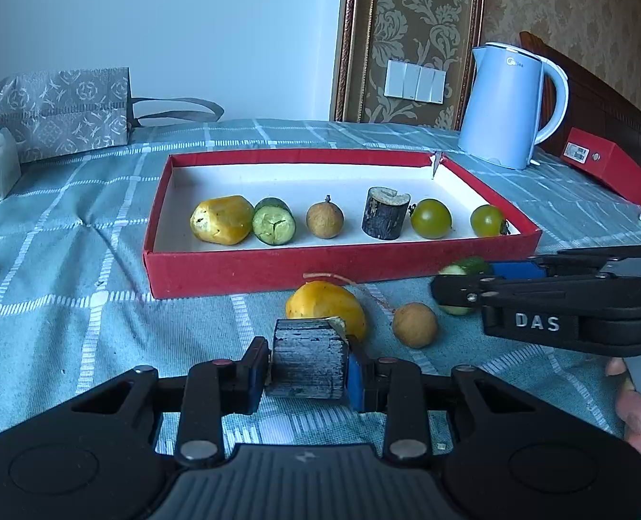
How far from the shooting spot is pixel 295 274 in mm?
218

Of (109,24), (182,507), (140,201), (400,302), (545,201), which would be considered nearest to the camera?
(182,507)

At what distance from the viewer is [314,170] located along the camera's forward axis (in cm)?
38.0

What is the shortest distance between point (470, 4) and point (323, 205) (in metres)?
0.859

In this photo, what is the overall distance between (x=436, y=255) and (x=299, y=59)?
0.656 m

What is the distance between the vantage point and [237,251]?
197mm

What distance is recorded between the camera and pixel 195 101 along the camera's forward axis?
0.555 metres

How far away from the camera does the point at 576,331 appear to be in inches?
4.71

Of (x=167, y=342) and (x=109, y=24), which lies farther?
(x=109, y=24)

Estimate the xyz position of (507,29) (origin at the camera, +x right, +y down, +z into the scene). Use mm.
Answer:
(588, -708, 821)

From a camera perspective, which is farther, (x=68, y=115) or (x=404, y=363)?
(x=68, y=115)

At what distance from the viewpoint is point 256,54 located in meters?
0.673

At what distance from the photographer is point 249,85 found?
0.705 meters

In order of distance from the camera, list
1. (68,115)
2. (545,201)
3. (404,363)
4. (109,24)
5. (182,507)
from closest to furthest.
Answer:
(182,507) → (404,363) → (68,115) → (545,201) → (109,24)

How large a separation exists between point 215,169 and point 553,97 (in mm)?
1100

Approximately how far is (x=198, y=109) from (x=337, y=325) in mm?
563

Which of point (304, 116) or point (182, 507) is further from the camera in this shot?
point (304, 116)

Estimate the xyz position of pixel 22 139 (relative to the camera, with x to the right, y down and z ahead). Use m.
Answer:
(-0.414, -0.170, 0.348)

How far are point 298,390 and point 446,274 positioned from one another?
122mm

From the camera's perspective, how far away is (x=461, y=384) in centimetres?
8.5

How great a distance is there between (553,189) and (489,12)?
2.136 feet

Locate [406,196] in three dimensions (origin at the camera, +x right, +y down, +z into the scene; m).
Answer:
(0.072, -0.053, 0.290)

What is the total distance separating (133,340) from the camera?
6.75 inches
